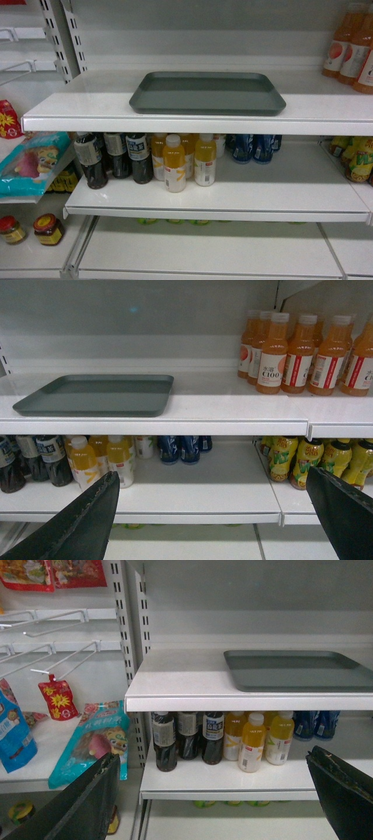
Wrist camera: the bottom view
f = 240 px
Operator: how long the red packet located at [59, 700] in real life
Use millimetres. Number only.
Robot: 177
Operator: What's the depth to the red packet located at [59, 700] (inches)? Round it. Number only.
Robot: 33
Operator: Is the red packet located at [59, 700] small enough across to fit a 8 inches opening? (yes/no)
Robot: Yes.
